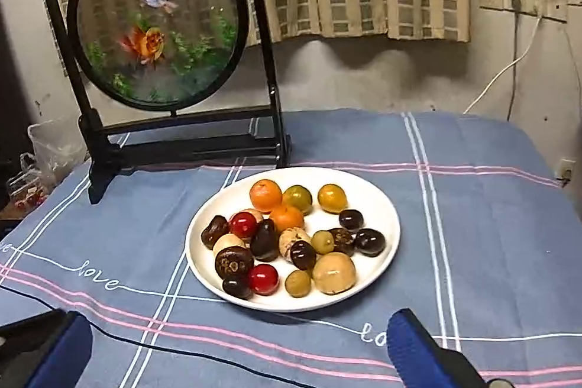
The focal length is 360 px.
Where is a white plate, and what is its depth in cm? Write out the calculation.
Pixel: (365, 197)
Edges: (186, 239), (400, 239)
Span in the image = 400 - 186 = 214 px
True span: about 25.4 cm
Distance from the camera = focal length * true span / span in the image = 360 * 25.4 / 214 = 42.7 cm
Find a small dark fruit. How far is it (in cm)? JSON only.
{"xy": [368, 242], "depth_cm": 38.5}
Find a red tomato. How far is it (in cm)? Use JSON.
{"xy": [263, 277], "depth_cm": 37.6}
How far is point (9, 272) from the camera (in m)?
0.49
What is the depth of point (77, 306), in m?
0.41
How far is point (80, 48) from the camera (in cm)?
53.2
